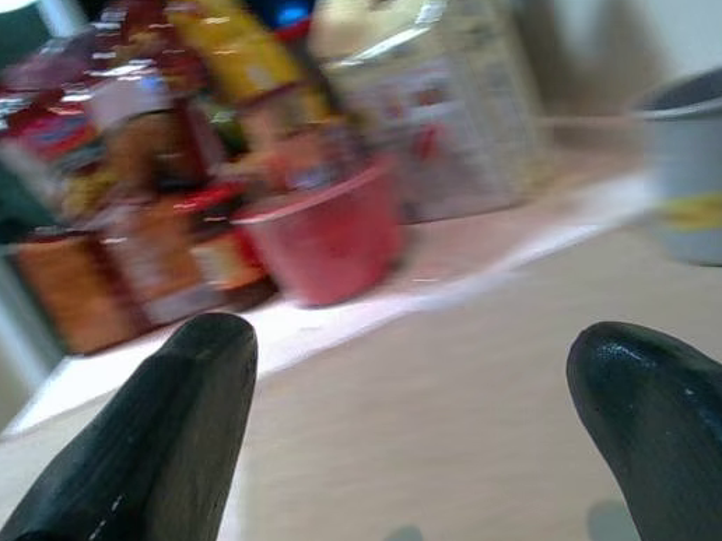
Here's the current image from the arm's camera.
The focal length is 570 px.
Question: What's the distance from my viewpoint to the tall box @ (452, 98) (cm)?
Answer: 45.6 centimeters

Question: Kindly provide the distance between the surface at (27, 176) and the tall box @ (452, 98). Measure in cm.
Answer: 39.4 centimeters

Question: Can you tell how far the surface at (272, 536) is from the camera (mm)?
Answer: 222 millimeters

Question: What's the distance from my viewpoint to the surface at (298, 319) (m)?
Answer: 0.444 meters

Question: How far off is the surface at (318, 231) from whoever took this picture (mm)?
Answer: 414 millimeters

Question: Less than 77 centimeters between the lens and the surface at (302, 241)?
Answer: yes

